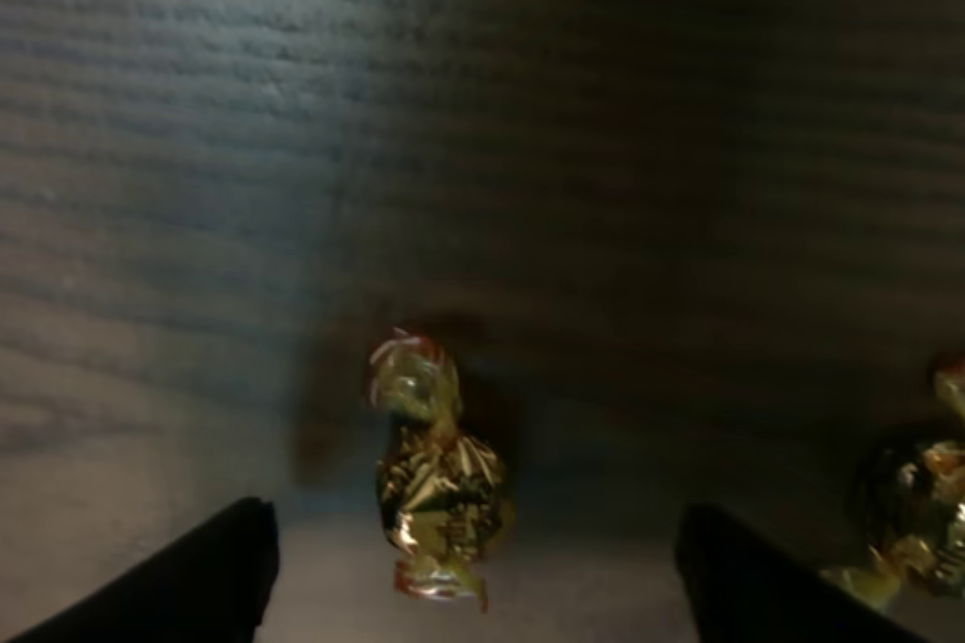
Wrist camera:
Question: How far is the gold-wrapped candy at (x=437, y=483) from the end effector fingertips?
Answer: about 1.0 cm

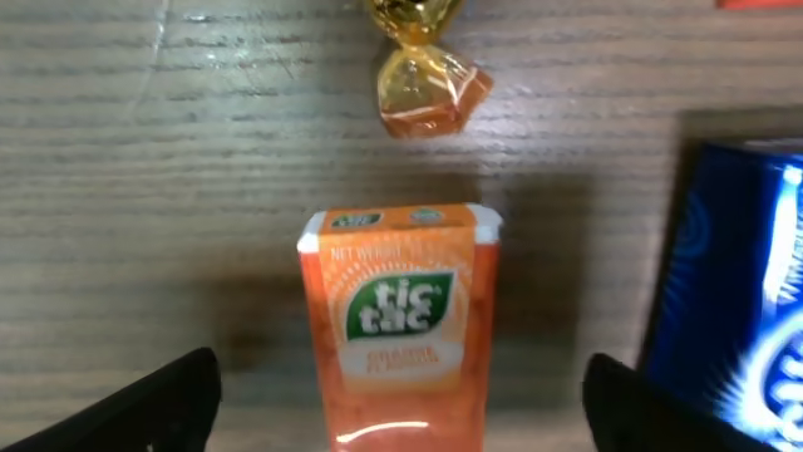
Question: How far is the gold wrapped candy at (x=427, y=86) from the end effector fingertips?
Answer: about 6.6 cm

